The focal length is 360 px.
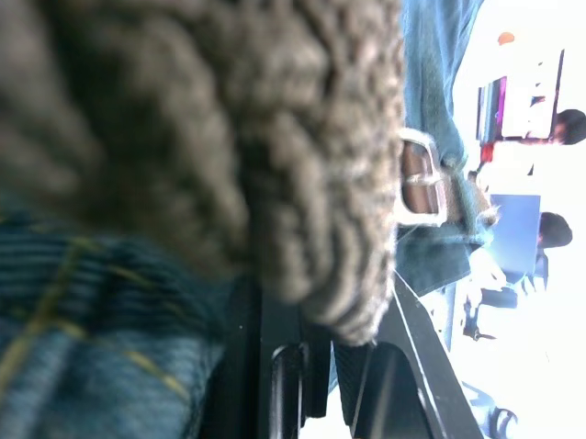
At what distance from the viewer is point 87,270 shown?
64 millimetres

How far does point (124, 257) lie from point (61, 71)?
0.110 ft

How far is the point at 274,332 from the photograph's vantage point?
6.1 centimetres

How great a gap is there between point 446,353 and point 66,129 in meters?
0.07

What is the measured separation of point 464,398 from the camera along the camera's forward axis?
0.186 feet

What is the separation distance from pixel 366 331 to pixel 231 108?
44 mm

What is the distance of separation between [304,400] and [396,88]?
0.204 feet

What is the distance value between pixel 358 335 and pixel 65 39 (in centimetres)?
6.4

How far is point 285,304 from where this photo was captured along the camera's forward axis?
6.3 cm

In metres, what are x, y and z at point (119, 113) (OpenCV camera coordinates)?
(-0.025, -0.016, 0.052)

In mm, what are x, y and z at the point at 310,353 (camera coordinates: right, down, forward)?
(3, 25, 67)

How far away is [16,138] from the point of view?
0.05 meters

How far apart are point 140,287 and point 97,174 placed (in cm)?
2.4

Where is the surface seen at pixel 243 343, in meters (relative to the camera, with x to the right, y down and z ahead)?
(-0.008, 0.021, 0.060)

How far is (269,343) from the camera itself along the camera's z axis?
6.0 centimetres

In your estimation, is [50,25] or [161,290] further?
[161,290]

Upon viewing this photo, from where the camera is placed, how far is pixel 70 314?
0.06 m

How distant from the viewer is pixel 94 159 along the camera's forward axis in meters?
0.05

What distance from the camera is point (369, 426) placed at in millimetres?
66
